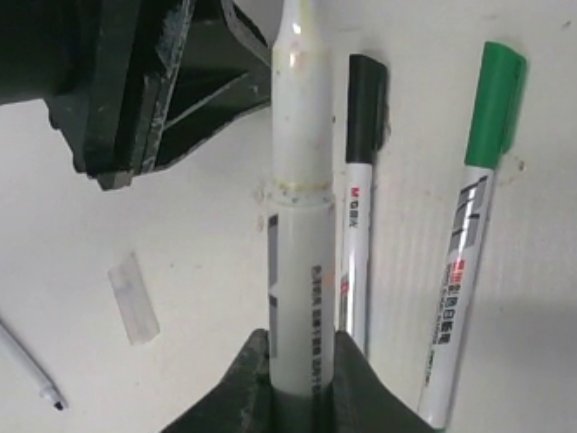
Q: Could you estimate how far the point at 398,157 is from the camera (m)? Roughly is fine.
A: Roughly 0.26 m from the viewpoint.
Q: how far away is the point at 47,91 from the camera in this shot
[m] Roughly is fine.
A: The depth is 0.20 m.
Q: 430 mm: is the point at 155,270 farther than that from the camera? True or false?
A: False
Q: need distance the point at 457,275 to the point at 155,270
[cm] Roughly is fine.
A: Straight line: 16 cm.
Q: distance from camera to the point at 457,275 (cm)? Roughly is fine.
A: Around 23 cm.
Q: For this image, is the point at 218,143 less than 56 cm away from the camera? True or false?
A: True
